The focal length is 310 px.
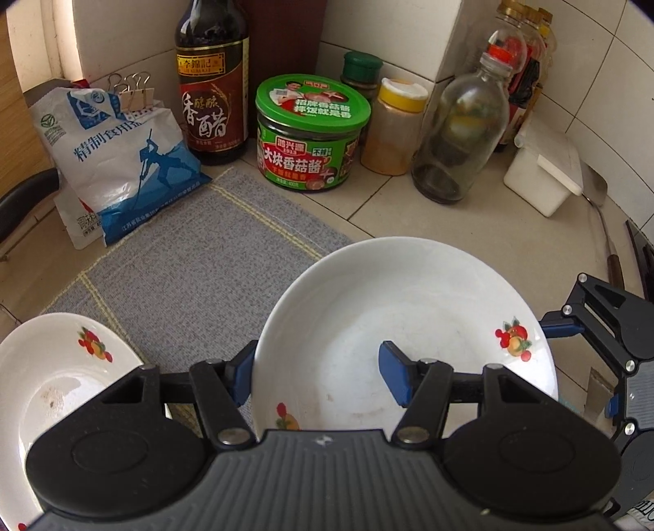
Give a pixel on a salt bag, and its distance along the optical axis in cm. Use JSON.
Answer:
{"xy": [119, 172], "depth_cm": 19.4}

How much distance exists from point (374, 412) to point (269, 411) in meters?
0.060

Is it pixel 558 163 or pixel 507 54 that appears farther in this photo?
pixel 558 163

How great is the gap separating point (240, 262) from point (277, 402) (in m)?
0.126

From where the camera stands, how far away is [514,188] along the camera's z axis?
1.121 ft

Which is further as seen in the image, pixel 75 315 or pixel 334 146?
pixel 334 146

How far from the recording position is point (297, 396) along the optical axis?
13.8 centimetres

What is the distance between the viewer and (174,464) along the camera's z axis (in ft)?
0.155

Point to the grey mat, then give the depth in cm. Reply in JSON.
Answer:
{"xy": [196, 278], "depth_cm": 21.0}

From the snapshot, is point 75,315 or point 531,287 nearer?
point 75,315

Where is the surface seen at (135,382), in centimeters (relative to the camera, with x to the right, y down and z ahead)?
(-6.1, 3.5, 8.0)

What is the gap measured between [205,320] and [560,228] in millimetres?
441

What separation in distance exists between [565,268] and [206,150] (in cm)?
42.2

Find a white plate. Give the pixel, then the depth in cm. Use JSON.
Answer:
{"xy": [409, 319], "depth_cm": 16.9}

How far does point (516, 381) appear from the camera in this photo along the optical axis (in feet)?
0.264

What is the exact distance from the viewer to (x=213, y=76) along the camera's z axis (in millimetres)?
204

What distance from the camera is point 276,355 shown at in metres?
0.133

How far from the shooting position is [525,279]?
0.261 meters

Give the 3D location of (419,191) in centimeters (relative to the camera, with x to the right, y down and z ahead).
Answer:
(10.1, -8.8, 30.3)

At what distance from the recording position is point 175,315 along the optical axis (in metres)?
0.191
